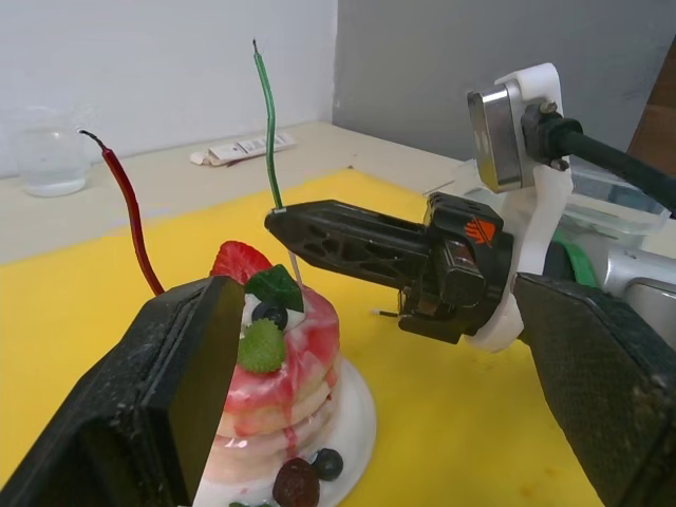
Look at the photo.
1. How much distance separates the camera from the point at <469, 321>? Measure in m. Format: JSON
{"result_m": 0.172}
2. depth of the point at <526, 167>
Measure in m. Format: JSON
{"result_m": 0.148}
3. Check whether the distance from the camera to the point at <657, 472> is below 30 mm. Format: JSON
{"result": false}
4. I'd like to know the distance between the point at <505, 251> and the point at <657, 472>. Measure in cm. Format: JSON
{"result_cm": 10.8}
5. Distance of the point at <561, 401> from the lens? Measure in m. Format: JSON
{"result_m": 0.081}
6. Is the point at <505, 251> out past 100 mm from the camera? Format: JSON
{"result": true}
